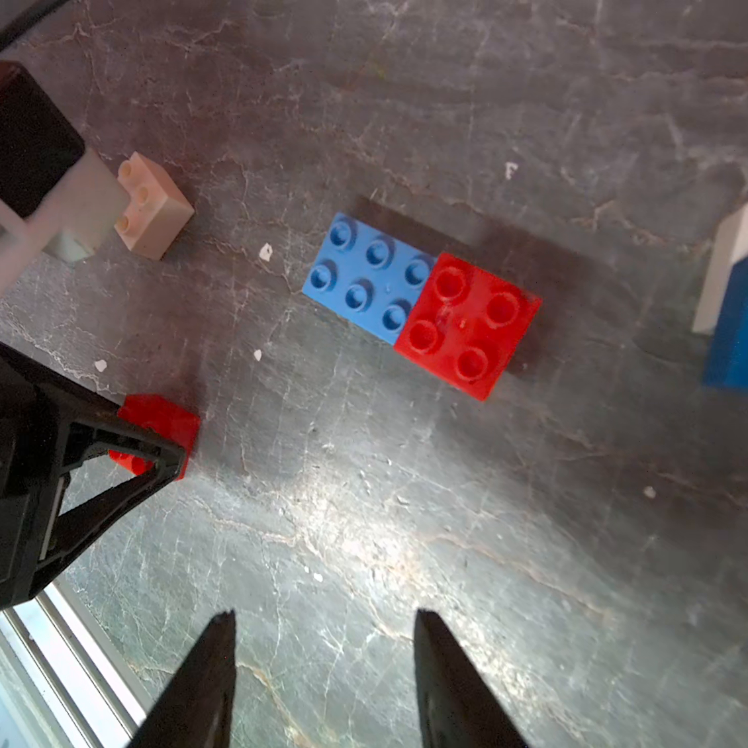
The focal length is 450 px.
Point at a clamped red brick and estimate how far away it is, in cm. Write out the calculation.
Position in the image: (473, 312)
Edge pixels: (418, 302), (514, 351)
Apparent span = √((514 − 418)² + (351 − 302)²) = 108 px
Physical span ≈ 3.1 cm
Distance from the camera = focal length × physical span / apparent span = 450 × 3.1 / 108 = 12.9 cm
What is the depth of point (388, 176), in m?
0.181
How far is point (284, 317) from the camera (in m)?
0.201
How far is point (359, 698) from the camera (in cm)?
18.7
